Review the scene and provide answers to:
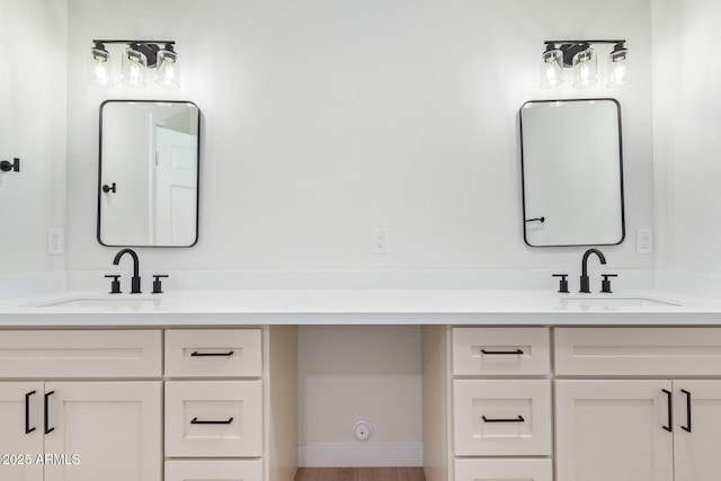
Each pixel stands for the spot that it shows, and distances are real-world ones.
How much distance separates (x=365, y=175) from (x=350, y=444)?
1.29 metres

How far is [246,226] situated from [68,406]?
956 millimetres

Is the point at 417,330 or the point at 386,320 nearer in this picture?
the point at 386,320

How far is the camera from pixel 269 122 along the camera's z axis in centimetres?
189

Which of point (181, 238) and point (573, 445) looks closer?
point (573, 445)

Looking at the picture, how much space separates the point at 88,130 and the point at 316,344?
152 centimetres

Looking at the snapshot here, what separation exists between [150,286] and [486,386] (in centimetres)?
157

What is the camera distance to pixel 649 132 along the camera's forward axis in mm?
1869

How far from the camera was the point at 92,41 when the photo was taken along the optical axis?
74.0 inches

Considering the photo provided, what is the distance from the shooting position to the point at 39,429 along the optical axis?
118 cm

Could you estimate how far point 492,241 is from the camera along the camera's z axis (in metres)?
1.87

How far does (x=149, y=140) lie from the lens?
1850mm

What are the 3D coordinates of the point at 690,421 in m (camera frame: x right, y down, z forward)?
(1.00, 0.55, 1.17)

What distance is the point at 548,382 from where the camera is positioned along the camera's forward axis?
120cm

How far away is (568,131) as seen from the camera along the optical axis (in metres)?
1.85

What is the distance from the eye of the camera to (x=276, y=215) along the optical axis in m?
1.87

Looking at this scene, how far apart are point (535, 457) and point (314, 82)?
178 centimetres

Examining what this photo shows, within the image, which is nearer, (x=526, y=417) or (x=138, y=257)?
(x=526, y=417)

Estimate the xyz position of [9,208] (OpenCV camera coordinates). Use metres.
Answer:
(-1.44, -0.13, 1.58)

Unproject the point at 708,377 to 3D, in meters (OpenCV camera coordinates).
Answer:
(1.07, 0.42, 1.19)

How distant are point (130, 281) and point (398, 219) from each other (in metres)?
1.33
